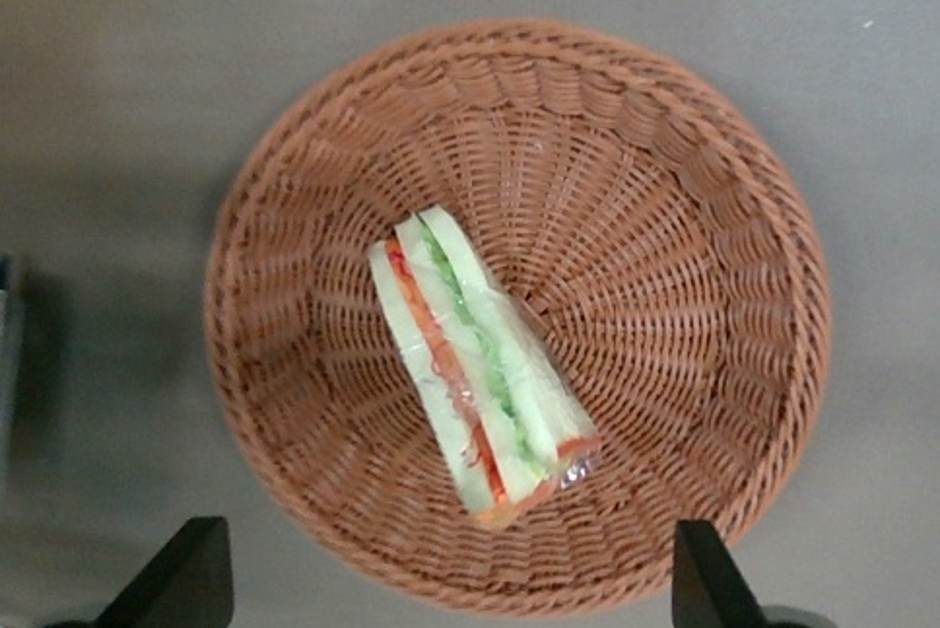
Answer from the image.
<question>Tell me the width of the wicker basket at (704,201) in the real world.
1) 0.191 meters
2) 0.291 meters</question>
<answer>2) 0.291 meters</answer>
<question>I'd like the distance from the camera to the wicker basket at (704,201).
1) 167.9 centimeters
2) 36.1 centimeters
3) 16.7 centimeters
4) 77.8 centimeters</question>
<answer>2) 36.1 centimeters</answer>
